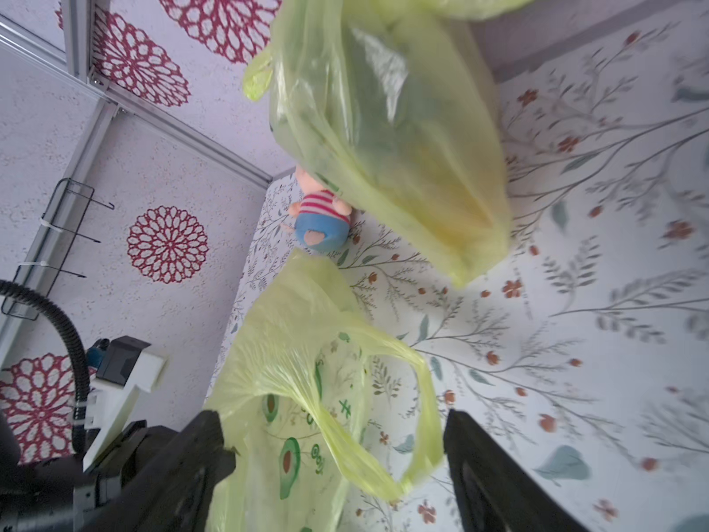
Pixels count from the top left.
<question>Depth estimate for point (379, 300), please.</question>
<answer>15.3 inches.</answer>
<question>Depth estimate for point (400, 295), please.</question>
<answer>14.5 inches.</answer>
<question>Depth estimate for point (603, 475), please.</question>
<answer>8.3 inches.</answer>
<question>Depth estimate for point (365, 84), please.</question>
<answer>6.9 inches.</answer>
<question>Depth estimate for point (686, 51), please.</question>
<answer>9.7 inches.</answer>
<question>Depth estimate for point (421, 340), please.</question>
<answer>13.0 inches.</answer>
